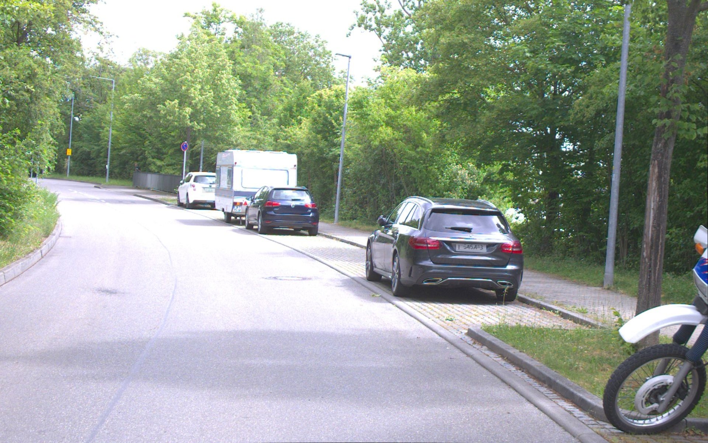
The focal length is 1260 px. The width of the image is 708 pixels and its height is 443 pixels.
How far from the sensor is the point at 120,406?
911 cm

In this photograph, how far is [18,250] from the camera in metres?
22.4

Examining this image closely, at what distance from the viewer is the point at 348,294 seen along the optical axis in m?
19.0

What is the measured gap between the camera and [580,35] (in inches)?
979

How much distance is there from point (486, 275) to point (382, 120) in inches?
828

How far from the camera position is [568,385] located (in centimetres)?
981

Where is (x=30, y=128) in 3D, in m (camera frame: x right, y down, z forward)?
(-7.38, -2.03, 29.05)

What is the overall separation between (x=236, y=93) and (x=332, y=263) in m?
36.6

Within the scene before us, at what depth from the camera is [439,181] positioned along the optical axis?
37.1 meters

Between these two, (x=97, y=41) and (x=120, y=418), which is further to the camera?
(x=97, y=41)

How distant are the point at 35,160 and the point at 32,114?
1.45 meters

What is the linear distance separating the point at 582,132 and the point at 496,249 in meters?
8.95

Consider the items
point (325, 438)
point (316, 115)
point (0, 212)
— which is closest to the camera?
point (325, 438)

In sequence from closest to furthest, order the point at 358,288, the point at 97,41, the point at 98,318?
the point at 98,318 → the point at 358,288 → the point at 97,41

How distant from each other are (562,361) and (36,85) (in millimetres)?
17283

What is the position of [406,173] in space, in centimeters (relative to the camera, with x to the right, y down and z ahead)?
(181, -141, 4143)

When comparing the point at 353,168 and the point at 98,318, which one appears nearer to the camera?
the point at 98,318

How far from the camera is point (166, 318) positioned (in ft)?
49.8

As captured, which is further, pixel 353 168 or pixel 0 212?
pixel 353 168

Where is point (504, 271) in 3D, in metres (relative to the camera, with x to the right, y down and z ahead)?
(2.10, 0.74, 17.37)

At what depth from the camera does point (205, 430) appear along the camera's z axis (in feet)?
27.0

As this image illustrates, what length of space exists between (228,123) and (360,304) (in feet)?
148

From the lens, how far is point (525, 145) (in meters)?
27.7
